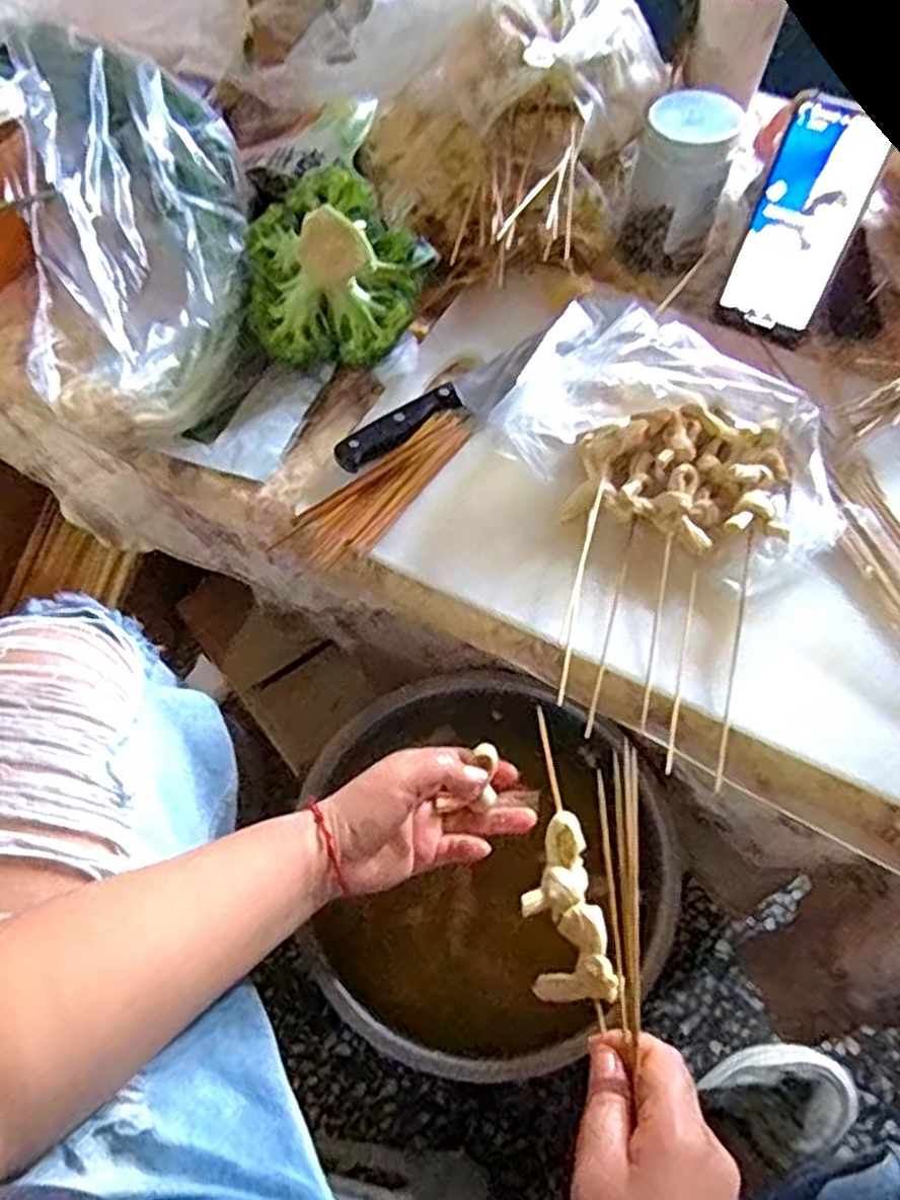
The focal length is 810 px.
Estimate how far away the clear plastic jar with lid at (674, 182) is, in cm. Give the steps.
Endpoints: (704, 90), (651, 273)
True span ≈ 15.2 cm
Span in the image = sqrt((704 - 651)^2 + (273 - 90)^2) = 191 px
Distance from the camera = focal length * true span / span in the image = 810 * 15.2 / 191 = 64.5 cm
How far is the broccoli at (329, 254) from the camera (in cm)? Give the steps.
Endpoints: (340, 161), (340, 365)
True span ≈ 14.8 cm
Span in the image = 365 - 161 = 204 px
Distance from the camera = focal length * true span / span in the image = 810 * 14.8 / 204 = 58.8 cm
